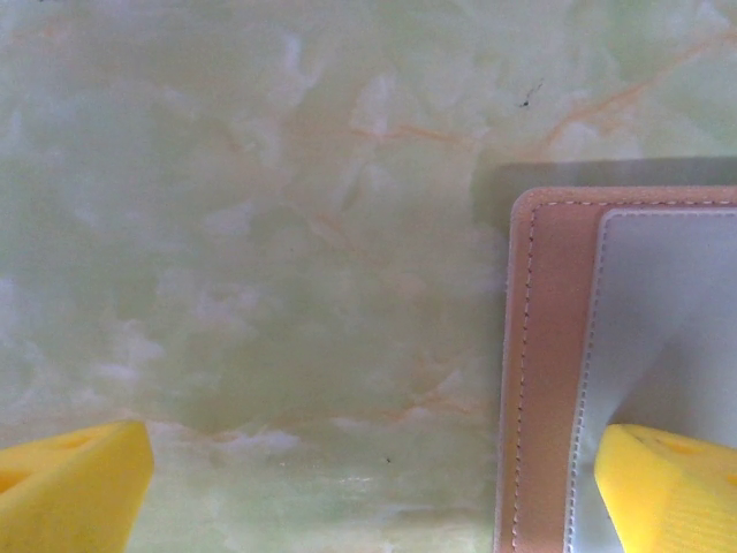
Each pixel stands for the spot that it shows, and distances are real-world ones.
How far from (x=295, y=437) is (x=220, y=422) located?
1.7 centimetres

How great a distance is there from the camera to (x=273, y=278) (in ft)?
0.313

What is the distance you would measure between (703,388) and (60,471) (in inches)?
4.59

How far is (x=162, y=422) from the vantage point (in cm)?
10.0

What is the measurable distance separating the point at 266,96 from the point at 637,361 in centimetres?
9.2

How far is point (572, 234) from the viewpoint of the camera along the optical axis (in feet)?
0.289

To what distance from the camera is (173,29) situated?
0.090 m

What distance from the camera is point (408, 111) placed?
0.297 feet

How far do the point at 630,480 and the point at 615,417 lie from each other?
14 mm

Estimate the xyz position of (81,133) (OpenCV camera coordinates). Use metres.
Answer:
(-0.060, -0.030, 0.093)

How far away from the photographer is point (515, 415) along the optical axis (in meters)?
0.095

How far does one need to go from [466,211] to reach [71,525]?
8.8cm

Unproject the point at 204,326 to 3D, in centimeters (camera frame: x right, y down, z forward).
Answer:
(-3.5, 1.1, 9.7)

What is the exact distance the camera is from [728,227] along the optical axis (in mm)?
86

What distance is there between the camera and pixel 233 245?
0.095m

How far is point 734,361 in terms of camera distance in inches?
3.50

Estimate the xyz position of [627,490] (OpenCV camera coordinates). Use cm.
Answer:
(4.8, 4.0, 8.3)

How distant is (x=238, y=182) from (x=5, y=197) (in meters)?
0.051
